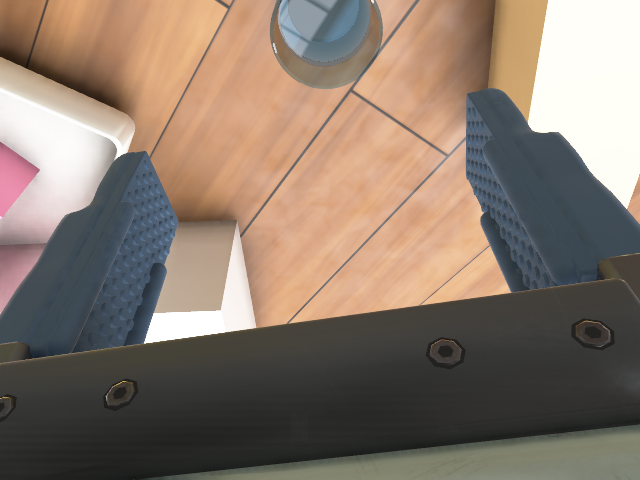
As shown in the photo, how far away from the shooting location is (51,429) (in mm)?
63

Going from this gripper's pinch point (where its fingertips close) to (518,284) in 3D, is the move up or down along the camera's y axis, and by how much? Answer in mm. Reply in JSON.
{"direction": "down", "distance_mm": 34}

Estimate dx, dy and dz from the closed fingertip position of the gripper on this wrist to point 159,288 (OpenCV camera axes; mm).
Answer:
(-41, 38, -16)

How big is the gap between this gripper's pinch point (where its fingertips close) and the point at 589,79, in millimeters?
231

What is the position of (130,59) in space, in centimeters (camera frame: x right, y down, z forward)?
(-16.0, -15.2, 41.2)

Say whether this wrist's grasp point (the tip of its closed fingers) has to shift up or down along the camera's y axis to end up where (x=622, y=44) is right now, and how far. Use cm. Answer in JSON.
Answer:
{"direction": "up", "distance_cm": 8.8}

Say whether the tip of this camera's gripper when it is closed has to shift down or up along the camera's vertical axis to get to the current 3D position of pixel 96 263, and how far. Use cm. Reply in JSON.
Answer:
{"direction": "down", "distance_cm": 2.9}

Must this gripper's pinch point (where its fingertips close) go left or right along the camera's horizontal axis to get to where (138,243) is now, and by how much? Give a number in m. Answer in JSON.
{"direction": "left", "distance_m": 0.046}

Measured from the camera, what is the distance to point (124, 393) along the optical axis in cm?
6.5

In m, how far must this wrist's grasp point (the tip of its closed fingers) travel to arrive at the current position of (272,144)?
0.324

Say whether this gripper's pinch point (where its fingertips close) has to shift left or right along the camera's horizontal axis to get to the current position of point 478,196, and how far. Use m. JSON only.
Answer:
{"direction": "right", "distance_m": 0.048}

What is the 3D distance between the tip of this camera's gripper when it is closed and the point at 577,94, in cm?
23.1

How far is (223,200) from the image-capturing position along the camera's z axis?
50.6cm

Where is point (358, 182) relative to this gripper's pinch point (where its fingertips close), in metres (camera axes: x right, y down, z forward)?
(0.042, -0.034, 0.344)

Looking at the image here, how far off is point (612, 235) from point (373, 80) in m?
0.371

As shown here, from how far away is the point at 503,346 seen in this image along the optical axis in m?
0.060

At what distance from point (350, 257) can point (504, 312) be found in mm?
495

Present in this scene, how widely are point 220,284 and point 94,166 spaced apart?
0.158m

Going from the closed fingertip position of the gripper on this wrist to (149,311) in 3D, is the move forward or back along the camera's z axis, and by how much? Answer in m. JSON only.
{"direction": "back", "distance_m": 0.024}

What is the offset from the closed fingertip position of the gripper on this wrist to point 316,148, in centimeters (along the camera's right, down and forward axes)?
(0.0, -6.4, 31.8)
